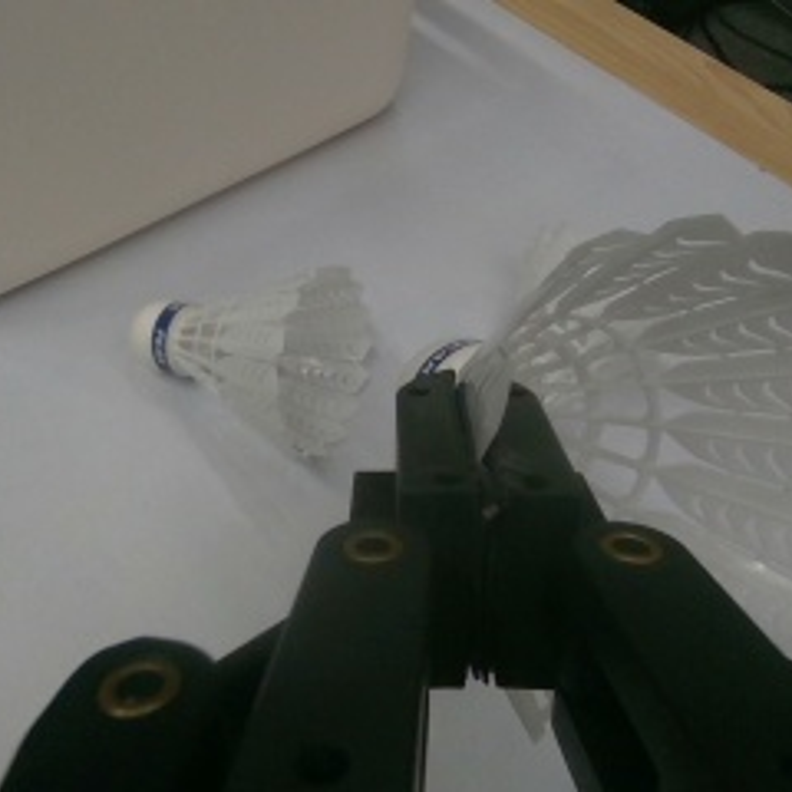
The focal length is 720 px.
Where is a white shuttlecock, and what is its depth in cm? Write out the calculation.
Pixel: (268, 344)
Edges: (244, 298), (274, 440)
Apparent size = √((274 − 244)² + (440 − 298)²) = 145 px
Actual size ≈ 4.6 cm
Depth = focal length × actual size ÷ apparent size = 720 × 4.6 ÷ 145 = 22.8 cm
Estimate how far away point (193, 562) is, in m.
0.226
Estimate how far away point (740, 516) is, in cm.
14.9
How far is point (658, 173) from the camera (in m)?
0.341
